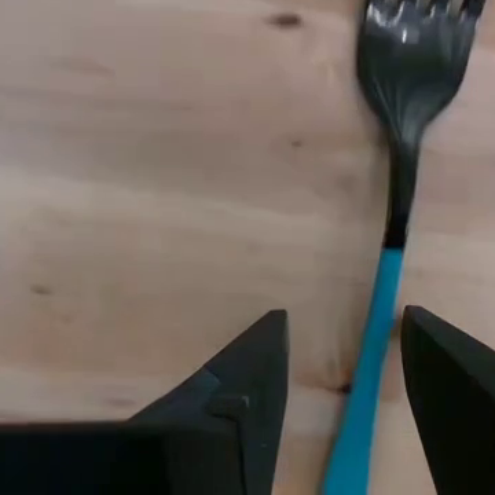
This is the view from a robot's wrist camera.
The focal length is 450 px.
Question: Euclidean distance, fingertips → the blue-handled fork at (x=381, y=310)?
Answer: 1.1 centimetres

